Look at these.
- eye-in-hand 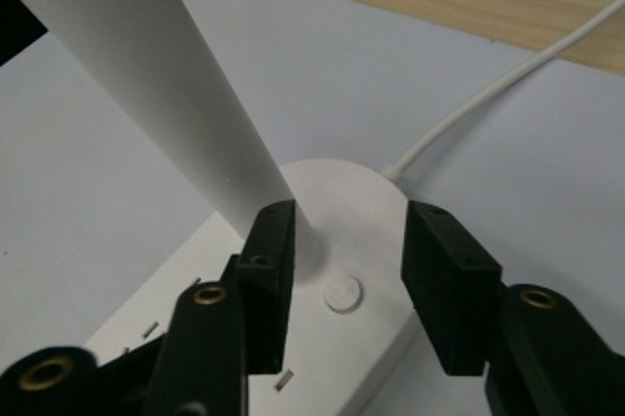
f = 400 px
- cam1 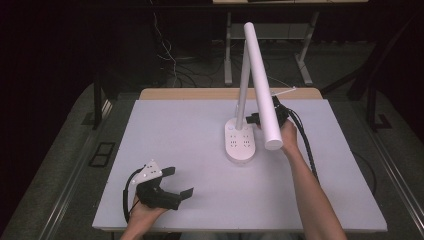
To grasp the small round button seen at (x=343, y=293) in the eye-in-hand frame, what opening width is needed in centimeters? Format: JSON {"result_cm": 1.3}
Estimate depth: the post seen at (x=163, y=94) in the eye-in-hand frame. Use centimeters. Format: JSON {"result_cm": 7.7}
